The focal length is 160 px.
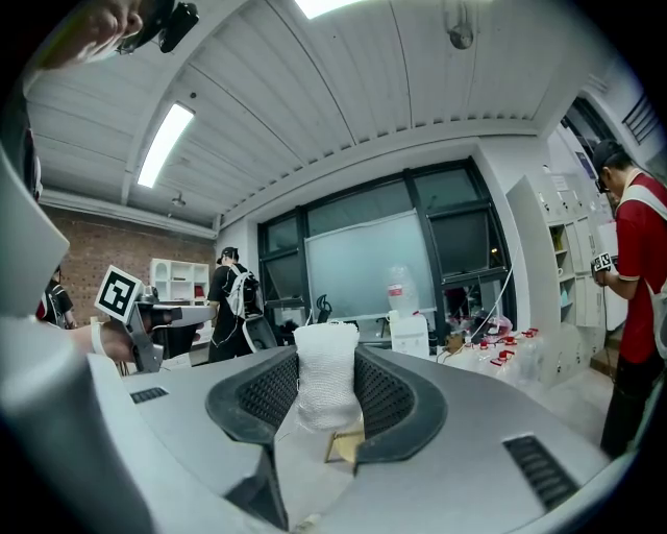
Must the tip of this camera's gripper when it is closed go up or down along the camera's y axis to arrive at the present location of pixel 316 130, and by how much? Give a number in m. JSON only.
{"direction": "up", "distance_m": 1.586}

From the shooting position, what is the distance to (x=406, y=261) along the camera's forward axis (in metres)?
1.782

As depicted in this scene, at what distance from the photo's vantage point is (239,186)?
2.048 metres

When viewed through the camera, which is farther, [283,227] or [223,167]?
[283,227]

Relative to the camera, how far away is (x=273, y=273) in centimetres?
262.0

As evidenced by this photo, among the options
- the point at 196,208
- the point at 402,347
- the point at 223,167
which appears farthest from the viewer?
the point at 196,208

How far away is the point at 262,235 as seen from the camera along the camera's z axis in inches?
109.34

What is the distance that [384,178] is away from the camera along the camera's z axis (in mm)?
1911

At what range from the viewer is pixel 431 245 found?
158.8 cm

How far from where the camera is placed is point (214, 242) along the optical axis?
290.1cm

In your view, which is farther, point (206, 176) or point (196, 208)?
point (196, 208)

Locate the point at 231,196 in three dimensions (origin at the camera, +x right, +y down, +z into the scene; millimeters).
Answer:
(-1629, -1221, 2246)

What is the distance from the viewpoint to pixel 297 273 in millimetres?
2408

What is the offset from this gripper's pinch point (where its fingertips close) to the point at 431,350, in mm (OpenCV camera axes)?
(1035, 763, 1214)

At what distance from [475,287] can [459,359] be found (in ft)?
3.898

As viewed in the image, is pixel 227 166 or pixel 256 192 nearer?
pixel 227 166

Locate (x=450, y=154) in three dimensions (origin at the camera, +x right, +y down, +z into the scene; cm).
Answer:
(150.5, -143.0, 141.3)

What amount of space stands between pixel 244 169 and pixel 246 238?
1133 mm

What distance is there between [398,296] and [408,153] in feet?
5.365

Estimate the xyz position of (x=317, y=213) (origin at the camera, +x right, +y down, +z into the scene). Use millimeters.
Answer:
(-197, -903, 2430)

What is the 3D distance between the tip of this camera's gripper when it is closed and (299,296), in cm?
234.7

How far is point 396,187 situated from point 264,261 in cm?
239.7

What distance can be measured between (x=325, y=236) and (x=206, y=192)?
6.662 feet

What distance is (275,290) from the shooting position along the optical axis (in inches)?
102.12

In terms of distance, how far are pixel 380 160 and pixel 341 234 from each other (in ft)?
3.537

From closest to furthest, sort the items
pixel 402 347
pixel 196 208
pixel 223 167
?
1. pixel 402 347
2. pixel 223 167
3. pixel 196 208

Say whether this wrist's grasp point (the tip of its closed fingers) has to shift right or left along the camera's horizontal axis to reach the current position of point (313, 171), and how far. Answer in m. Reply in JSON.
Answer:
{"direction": "left", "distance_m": 0.216}
